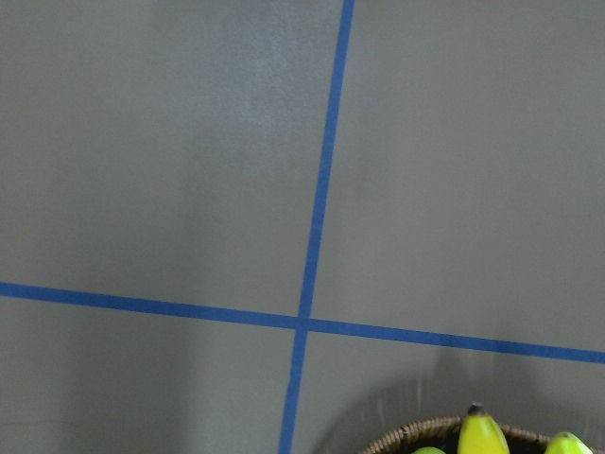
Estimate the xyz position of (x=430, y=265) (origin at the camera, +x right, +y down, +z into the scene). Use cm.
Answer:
(10.9, 3.4, 37.1)

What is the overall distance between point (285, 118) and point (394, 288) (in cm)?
16.9

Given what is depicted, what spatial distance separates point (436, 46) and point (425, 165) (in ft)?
0.364

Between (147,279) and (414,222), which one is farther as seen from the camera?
(414,222)

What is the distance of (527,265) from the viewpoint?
0.383 metres

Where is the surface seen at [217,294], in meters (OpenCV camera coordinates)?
(-0.067, 0.055, 0.344)

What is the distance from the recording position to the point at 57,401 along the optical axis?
319mm

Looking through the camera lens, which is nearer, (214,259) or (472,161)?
(214,259)

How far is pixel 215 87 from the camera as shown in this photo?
36.3 centimetres

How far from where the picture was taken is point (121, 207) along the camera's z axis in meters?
0.342

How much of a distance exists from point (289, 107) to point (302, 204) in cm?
8.4

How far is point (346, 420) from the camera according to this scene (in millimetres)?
346

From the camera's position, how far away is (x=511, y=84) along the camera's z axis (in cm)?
40.1

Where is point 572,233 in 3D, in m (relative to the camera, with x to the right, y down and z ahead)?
(0.243, 0.007, 0.393)

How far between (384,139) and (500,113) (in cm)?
11.4

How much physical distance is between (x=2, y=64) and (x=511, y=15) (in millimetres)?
444

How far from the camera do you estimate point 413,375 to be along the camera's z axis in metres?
0.358

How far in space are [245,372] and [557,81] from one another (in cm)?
38.3

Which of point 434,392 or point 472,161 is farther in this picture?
point 472,161

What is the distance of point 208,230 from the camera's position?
0.349 m

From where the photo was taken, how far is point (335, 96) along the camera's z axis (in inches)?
14.81
